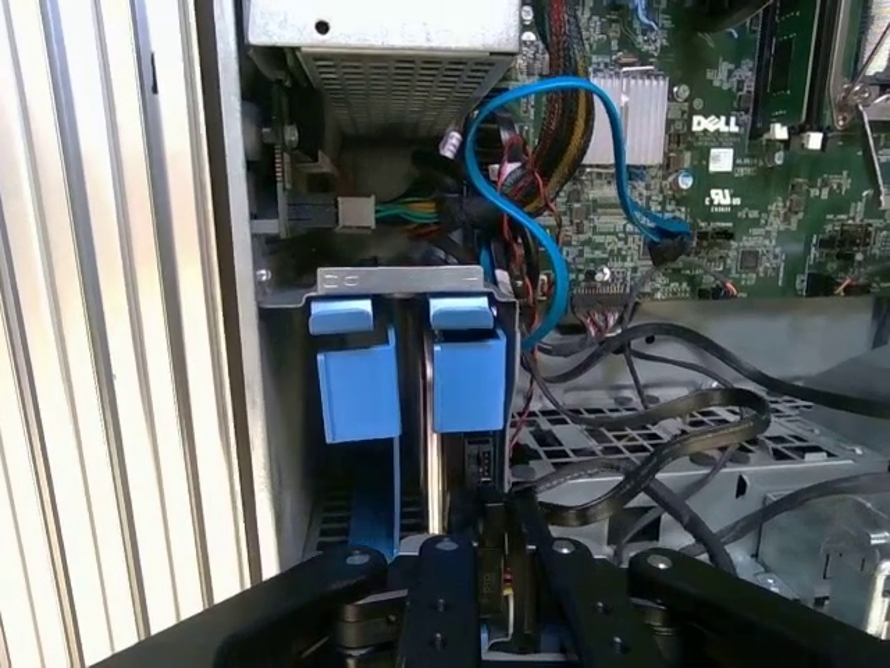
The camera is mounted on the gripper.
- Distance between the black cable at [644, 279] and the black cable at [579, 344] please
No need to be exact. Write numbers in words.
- Five centimetres
